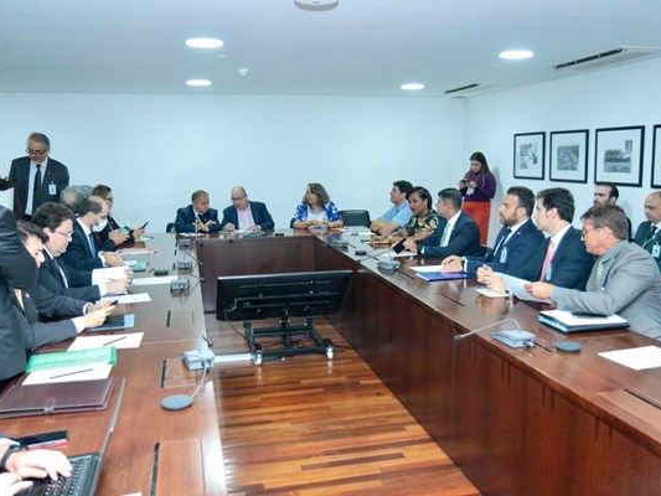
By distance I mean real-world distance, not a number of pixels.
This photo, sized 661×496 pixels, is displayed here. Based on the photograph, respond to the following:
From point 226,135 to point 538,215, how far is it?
18.0 feet

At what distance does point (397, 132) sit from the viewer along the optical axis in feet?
27.8

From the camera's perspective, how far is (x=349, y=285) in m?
4.57

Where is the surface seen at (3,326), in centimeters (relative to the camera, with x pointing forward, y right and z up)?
(195, -101, -24)

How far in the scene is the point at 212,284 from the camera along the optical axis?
5.88 meters

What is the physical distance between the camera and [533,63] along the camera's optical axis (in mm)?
5209

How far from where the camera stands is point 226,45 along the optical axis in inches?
169

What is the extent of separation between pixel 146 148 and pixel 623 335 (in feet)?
21.9

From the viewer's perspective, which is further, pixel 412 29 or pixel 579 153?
pixel 579 153

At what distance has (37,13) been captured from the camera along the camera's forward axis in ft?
10.8

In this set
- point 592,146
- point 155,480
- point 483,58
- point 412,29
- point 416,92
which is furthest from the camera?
point 416,92

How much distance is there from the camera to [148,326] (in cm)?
273

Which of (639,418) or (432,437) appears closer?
(639,418)

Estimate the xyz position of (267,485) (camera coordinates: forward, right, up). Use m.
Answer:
(2.78, -0.28, -1.06)

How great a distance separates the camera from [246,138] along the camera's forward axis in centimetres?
809

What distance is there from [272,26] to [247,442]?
2362 millimetres

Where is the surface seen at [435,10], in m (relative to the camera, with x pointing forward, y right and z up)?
(3.26, 0.56, 1.25)

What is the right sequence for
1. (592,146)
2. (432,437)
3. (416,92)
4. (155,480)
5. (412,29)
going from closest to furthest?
1. (155,480)
2. (432,437)
3. (412,29)
4. (592,146)
5. (416,92)

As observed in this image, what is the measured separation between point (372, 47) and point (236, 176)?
406 centimetres

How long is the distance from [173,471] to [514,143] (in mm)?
6615

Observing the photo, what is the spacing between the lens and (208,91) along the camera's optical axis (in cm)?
746

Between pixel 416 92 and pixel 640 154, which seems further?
pixel 416 92

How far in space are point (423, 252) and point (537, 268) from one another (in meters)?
1.17
